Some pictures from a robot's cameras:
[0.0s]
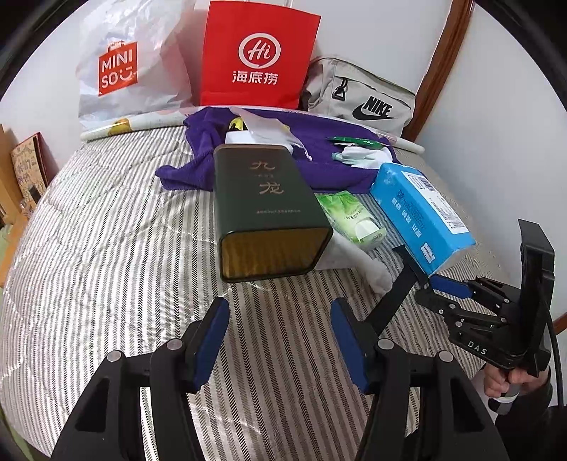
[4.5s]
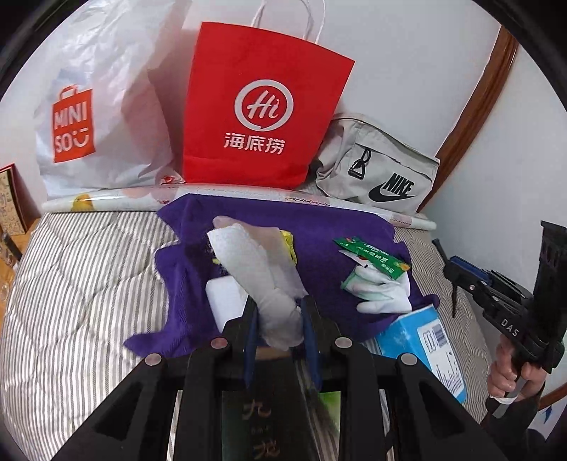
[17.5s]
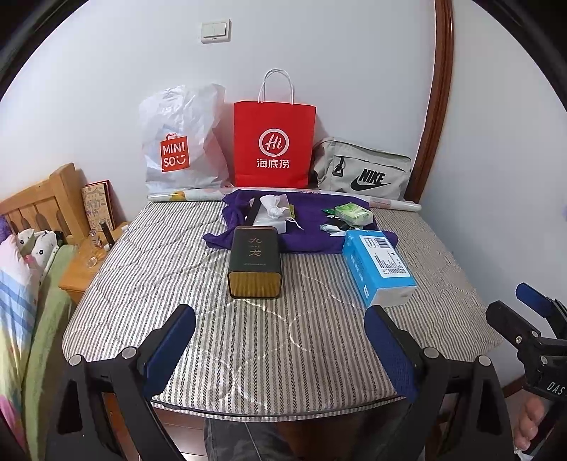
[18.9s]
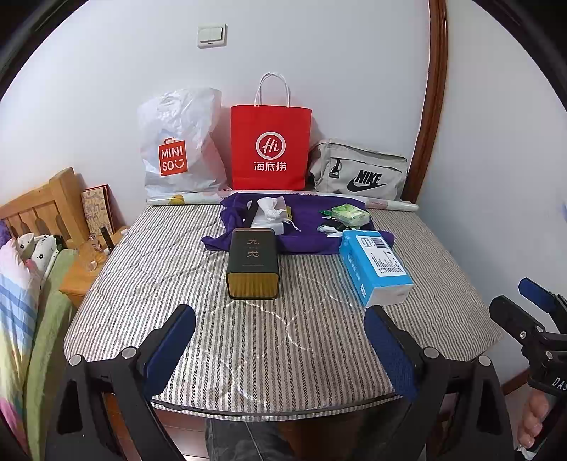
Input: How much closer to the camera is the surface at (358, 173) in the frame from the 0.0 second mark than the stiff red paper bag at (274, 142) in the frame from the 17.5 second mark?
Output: 29.8 cm
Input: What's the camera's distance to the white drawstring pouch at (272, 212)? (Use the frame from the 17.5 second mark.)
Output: 44.3 cm
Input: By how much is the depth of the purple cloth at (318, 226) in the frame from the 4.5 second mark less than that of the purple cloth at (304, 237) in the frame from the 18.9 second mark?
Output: 8.7 cm
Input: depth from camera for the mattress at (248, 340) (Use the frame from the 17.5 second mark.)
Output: 28.9 cm
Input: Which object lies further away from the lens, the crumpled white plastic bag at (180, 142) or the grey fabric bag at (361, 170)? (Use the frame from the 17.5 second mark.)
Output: The grey fabric bag
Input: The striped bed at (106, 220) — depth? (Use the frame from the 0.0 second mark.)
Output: 18.6 cm
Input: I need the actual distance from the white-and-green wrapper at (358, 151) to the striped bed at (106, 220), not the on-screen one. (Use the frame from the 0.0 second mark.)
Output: 36.1 cm
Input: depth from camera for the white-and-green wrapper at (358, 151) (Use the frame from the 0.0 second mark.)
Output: 30.4 cm
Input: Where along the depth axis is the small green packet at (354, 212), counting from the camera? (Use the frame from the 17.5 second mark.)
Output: 44.9 cm
